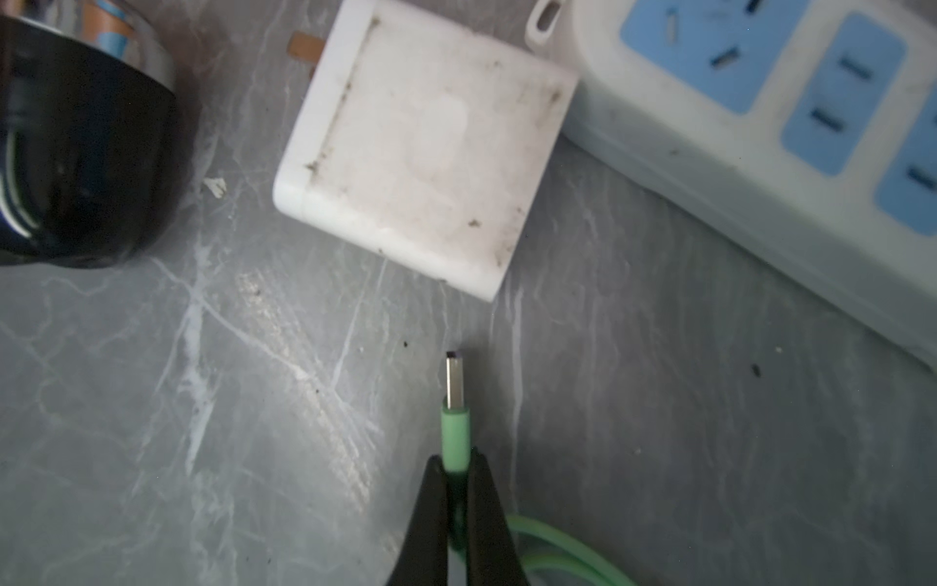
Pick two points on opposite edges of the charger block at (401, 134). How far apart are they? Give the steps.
True span ≈ 5.5 cm
Edge pixels: (306, 96), (537, 188)
Span in the image = √((537 − 306)² + (188 − 96)²) = 249 px
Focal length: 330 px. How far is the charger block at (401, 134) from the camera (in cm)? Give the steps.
Depth = focal length × true span / span in the image = 330 × 5.5 / 249 = 7.3 cm
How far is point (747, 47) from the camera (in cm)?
7.4
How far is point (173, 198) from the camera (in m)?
0.10
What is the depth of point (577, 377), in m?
0.10
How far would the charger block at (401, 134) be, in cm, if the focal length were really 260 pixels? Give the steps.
Depth = focal length × true span / span in the image = 260 × 5.5 / 249 = 5.7 cm
